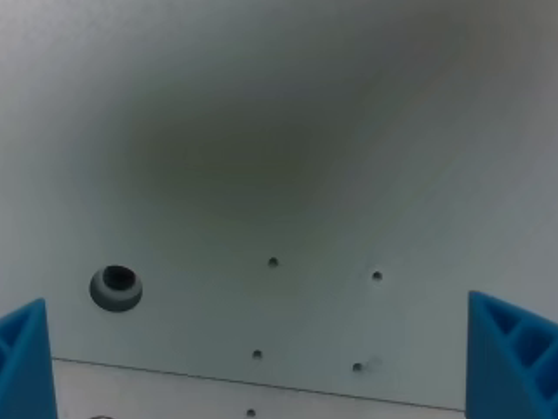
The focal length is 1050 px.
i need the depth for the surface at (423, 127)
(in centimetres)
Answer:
35.1 centimeters
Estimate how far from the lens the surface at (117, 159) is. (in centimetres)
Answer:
35.2 centimeters
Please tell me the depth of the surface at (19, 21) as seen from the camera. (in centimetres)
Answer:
33.1 centimeters
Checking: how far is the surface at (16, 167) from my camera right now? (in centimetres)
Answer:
35.2 centimeters
